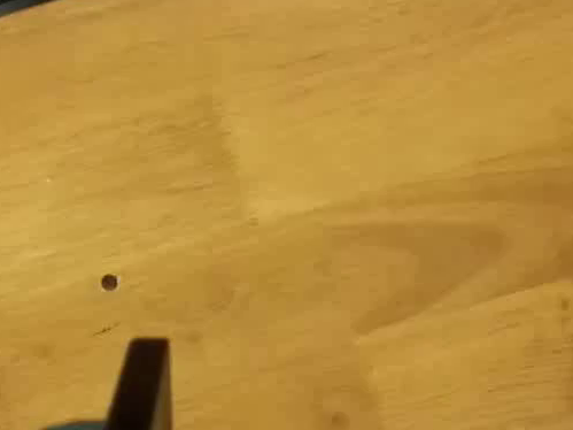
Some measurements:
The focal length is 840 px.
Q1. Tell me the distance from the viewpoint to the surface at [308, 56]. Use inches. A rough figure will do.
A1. about 18 inches

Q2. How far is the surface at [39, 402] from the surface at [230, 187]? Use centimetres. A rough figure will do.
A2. about 16 centimetres

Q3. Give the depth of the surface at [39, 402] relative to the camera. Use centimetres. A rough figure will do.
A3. about 47 centimetres

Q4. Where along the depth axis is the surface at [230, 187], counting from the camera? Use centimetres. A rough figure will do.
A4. about 46 centimetres

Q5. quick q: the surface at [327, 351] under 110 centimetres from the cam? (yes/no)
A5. yes

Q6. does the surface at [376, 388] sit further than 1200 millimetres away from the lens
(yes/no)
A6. no

